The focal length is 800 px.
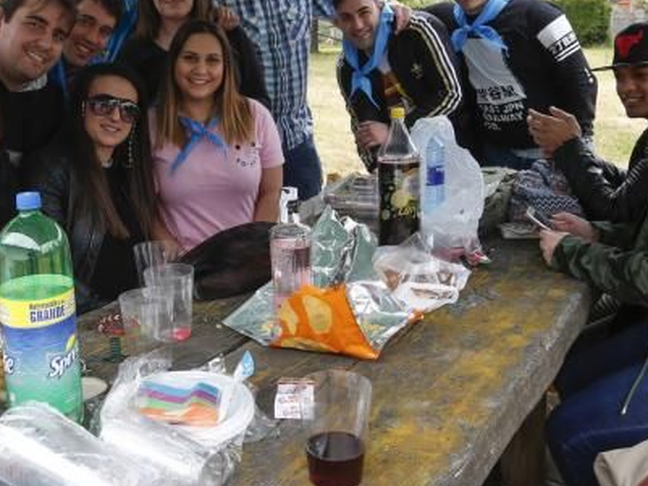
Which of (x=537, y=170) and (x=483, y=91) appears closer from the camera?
(x=537, y=170)

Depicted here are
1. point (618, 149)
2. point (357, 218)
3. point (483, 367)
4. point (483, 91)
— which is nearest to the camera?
point (483, 367)

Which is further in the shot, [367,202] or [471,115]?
[471,115]

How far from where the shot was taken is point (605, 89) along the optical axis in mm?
16865

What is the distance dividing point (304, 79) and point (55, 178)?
2.24 m

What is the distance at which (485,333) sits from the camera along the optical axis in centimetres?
210

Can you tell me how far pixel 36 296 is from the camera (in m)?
1.42

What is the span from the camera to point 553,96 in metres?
4.12

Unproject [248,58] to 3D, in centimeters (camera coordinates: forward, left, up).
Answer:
(371, 36, 88)

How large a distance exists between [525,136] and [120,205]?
7.37ft

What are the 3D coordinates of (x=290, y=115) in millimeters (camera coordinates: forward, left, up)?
(4508, 198, 740)

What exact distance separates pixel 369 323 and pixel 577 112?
8.33ft

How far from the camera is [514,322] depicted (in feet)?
7.13

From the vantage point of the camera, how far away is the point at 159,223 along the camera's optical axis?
9.97 ft

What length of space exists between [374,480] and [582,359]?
1670mm

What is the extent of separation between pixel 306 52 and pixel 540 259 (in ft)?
8.24

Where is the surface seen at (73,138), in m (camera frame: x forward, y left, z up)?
(2.76, 0.89, 0.38)

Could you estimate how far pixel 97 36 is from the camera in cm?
339

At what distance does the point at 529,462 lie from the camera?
302 centimetres

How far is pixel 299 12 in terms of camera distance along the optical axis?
455 centimetres

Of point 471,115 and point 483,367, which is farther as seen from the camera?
point 471,115

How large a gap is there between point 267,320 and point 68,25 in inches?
63.9

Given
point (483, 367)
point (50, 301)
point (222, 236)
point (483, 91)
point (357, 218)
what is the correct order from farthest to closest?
point (483, 91) > point (357, 218) > point (222, 236) > point (483, 367) > point (50, 301)
